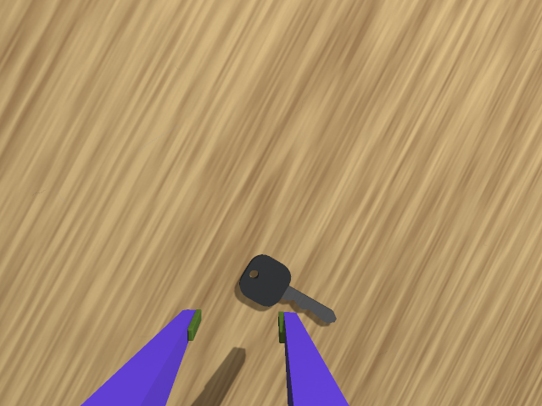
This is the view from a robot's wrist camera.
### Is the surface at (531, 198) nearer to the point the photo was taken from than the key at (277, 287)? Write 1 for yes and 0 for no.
0

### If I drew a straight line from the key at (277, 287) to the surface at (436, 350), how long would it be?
Roughly 8.7cm.

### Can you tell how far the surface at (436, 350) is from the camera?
Depth: 16.5cm.

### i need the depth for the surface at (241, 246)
Its depth is about 14.6cm.

